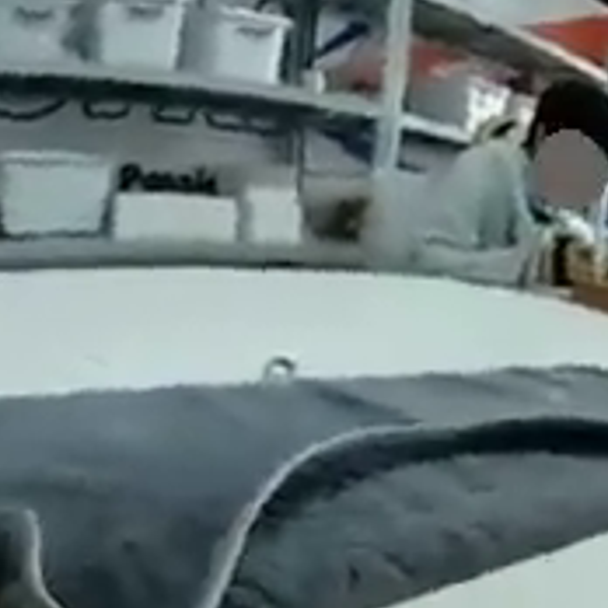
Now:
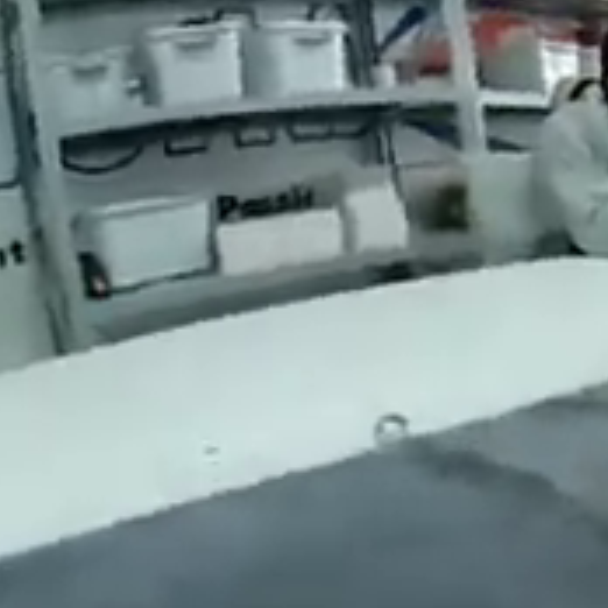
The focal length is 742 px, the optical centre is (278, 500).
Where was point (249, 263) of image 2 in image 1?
[140, 233]
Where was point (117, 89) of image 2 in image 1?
[56, 38]
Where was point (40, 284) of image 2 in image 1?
out of view
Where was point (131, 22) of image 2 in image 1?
out of view
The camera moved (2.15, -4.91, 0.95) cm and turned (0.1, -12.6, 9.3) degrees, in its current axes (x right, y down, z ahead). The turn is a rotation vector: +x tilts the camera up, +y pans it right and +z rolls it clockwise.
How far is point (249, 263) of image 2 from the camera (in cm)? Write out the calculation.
In image 1: (140, 233)
Lens distortion: too large to triangulate
Depth ≈ 241.6 cm
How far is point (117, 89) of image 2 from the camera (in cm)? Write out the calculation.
In image 1: (56, 38)
Lens distortion: too large to triangulate
Depth ≈ 201.3 cm
